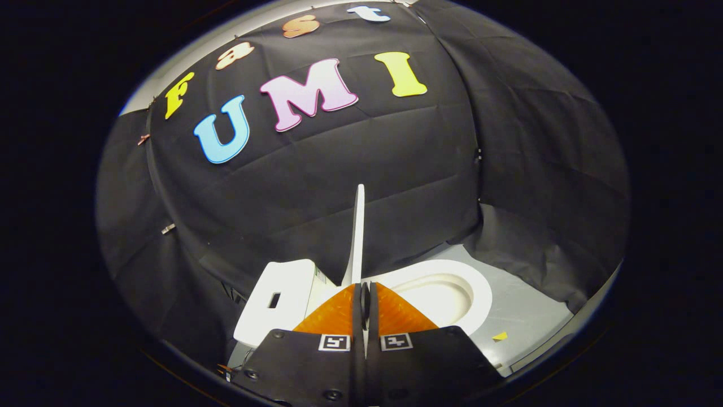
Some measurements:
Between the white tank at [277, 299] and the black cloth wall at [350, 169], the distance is 58.2cm.
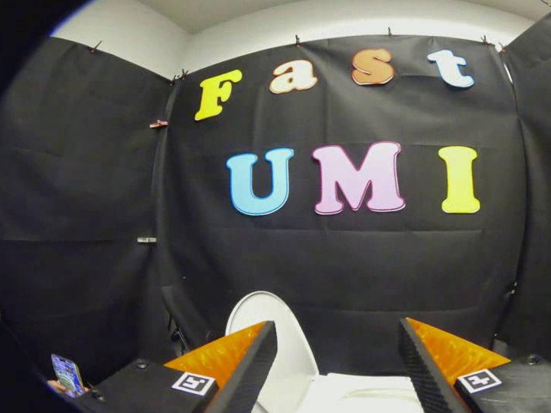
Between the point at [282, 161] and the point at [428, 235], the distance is 67.7cm.
